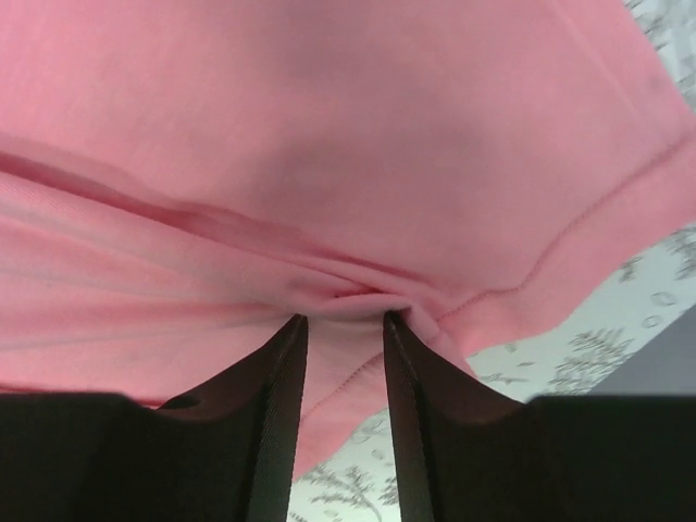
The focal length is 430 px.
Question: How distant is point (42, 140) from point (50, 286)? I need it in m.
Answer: 0.047 m

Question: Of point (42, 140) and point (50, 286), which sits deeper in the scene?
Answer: point (50, 286)

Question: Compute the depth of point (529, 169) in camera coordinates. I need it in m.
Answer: 0.124 m

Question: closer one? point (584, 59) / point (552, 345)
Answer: point (584, 59)

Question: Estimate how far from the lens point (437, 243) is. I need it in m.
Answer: 0.133 m

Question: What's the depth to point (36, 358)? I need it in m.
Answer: 0.149 m

